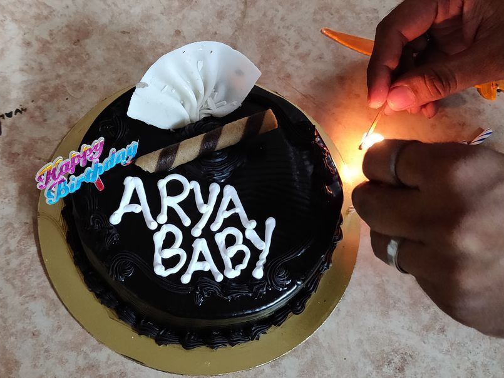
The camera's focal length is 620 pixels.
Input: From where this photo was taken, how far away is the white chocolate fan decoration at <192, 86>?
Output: roughly 40.2 cm
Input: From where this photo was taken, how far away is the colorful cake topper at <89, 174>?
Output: roughly 38.7 cm
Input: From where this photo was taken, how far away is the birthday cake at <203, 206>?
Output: roughly 38.7 cm
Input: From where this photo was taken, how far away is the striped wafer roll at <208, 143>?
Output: roughly 39.2 cm
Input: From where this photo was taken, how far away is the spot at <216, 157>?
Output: roughly 39.9 cm
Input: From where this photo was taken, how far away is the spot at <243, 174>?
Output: roughly 40.0 cm
